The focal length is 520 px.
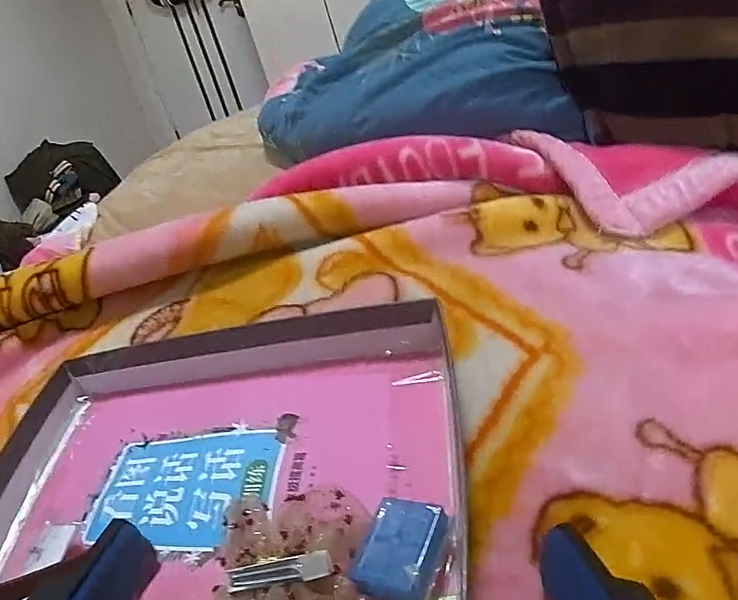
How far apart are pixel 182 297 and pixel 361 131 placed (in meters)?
0.286

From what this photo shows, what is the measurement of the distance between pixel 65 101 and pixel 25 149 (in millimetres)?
473

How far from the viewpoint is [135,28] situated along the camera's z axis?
9.067 ft

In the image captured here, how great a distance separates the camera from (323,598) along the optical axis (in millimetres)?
175

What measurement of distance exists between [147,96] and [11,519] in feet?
11.136

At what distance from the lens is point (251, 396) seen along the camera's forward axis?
1.099ft

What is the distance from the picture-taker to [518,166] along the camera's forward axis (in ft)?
1.580

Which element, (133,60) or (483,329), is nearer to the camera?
(483,329)

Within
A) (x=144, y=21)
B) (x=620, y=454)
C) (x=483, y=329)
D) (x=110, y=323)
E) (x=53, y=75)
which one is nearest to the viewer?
(x=620, y=454)

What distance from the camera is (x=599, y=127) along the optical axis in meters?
0.510

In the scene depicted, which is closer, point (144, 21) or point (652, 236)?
point (652, 236)

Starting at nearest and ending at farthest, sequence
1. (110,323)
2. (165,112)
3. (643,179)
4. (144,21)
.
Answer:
1. (643,179)
2. (110,323)
3. (144,21)
4. (165,112)

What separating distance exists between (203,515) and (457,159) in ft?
1.301

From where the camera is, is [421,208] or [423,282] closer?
[423,282]

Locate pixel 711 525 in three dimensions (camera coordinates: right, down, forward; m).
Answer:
(0.162, 0.095, 0.183)

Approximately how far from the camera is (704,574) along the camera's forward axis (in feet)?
0.537

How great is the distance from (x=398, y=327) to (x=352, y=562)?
17.2 centimetres

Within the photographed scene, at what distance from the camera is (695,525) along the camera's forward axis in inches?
7.30

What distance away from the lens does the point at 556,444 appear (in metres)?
0.250

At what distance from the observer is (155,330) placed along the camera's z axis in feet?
1.464

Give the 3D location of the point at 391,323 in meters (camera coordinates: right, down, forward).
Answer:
(0.015, 0.015, 0.334)

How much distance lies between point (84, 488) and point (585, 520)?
30.5 centimetres

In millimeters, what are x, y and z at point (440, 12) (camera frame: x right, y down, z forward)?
(91, -365, 570)
